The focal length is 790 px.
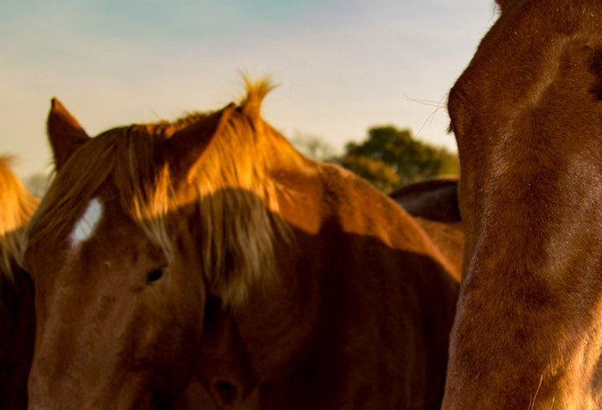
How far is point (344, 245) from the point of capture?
360 cm

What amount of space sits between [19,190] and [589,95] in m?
3.33

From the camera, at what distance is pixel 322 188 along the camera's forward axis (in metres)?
3.78

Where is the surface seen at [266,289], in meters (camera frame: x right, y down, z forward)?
(-0.14, 0.35, 3.28)

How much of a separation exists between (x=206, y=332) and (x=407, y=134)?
20.8 m

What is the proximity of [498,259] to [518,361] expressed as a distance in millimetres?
212

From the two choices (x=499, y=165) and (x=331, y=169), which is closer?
(x=499, y=165)

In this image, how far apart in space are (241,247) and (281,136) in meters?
0.76

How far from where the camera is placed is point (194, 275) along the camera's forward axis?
10.2ft

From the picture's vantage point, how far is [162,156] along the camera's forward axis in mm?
3161

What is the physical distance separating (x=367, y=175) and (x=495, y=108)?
15663mm

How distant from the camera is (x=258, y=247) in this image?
3.23 metres

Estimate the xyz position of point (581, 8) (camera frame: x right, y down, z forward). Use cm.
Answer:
(65, -46, 183)

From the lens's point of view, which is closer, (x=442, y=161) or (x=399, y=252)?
(x=399, y=252)

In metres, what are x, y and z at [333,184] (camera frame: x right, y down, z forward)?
(0.16, -0.10, 3.84)

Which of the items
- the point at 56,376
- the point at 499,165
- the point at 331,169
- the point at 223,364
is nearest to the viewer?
the point at 499,165

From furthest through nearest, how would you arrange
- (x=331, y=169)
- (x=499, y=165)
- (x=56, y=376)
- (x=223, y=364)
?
(x=331, y=169)
(x=223, y=364)
(x=56, y=376)
(x=499, y=165)

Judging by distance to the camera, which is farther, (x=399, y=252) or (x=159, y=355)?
(x=399, y=252)

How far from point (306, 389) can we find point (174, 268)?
794 mm

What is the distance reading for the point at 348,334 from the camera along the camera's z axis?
3404mm

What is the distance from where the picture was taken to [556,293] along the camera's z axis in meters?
1.54

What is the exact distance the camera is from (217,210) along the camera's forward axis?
10.5 feet

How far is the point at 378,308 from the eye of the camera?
3530mm
